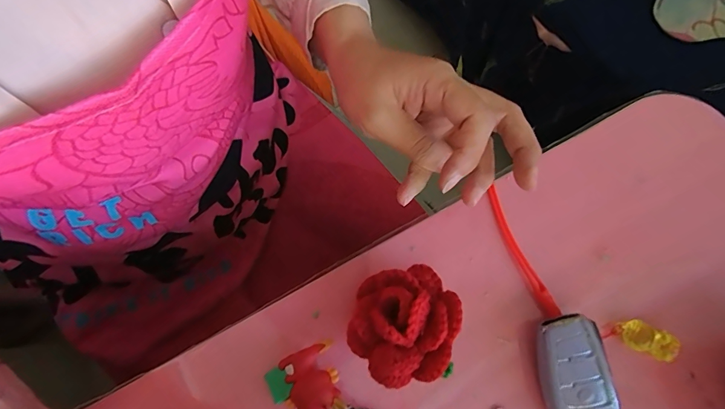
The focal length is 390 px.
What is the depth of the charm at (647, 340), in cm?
24.6
